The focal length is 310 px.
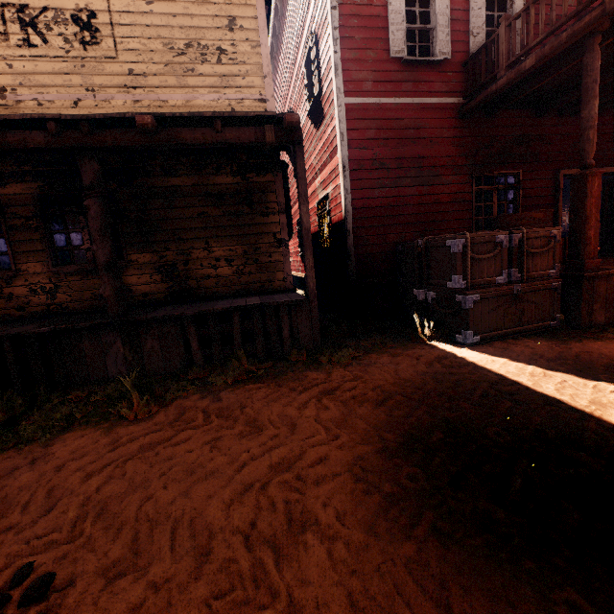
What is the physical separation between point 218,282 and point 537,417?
230 inches

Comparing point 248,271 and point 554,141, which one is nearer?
point 248,271

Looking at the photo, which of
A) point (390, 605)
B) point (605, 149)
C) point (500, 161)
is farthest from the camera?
point (605, 149)

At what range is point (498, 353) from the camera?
4566mm

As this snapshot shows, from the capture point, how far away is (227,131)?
4.46 meters

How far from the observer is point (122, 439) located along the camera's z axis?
10.2 feet

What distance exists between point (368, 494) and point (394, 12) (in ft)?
29.9

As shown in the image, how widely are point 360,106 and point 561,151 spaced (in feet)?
18.3

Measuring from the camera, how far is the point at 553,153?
7.97 meters

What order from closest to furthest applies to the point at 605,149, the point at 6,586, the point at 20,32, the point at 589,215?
the point at 6,586 → the point at 589,215 → the point at 20,32 → the point at 605,149

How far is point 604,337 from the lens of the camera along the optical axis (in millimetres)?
4777

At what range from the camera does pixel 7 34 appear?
5.46 metres

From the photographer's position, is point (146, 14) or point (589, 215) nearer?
point (589, 215)

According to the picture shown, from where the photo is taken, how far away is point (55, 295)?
20.2 feet

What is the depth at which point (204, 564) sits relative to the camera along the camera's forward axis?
5.76 ft

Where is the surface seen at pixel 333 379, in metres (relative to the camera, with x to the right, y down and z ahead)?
(0.36, 0.98, 4.17)

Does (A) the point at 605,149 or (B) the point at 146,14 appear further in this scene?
(A) the point at 605,149

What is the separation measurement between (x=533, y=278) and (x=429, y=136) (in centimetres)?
418

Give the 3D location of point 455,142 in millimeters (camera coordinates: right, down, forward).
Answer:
(3589, -3984, 7434)

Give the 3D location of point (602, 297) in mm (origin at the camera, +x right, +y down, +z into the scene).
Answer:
(5140, -158, 5332)

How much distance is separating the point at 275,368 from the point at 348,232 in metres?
3.90

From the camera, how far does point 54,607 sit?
1.58 metres

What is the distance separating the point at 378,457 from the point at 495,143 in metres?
8.43
